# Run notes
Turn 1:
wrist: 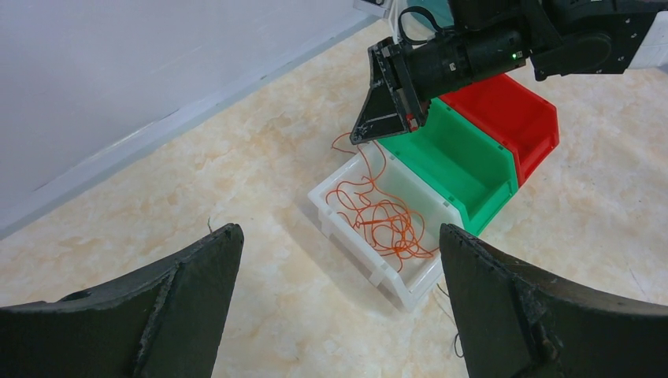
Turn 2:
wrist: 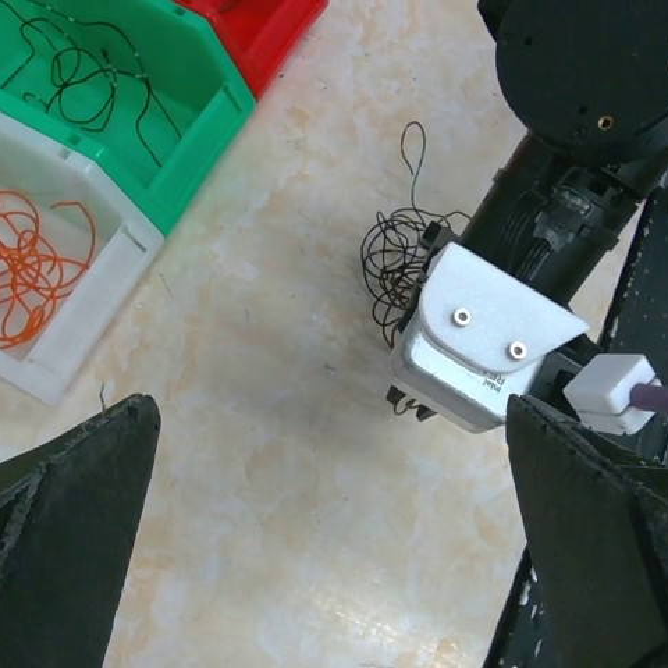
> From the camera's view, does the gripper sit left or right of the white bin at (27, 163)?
right
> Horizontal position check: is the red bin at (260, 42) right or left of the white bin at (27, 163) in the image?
right
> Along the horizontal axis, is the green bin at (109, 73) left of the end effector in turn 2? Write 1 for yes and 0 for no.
1
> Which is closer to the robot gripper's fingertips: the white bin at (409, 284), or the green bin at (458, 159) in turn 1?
the white bin
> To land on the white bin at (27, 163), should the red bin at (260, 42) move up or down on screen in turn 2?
down
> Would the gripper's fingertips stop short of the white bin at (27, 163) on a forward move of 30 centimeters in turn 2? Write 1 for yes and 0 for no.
0
